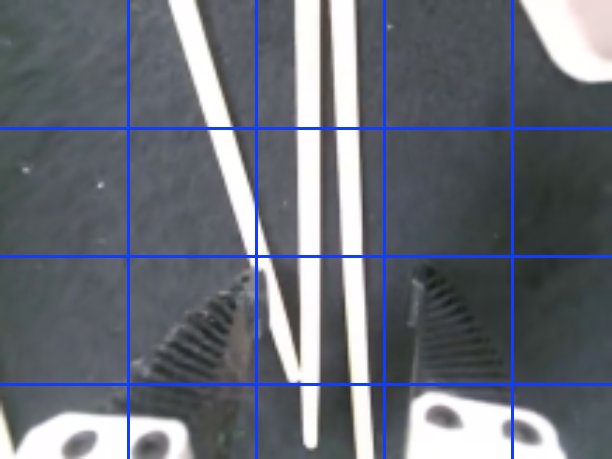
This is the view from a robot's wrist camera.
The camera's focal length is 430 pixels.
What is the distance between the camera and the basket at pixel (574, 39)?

about 112 mm

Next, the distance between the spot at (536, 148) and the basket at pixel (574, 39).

about 29 mm

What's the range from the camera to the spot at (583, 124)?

about 123 mm

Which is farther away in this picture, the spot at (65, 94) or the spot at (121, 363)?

the spot at (121, 363)

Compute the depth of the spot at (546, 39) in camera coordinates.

about 114 mm

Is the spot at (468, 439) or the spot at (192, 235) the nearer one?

the spot at (468, 439)

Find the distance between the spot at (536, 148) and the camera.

about 123 mm

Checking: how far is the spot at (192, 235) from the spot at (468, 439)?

about 82 mm

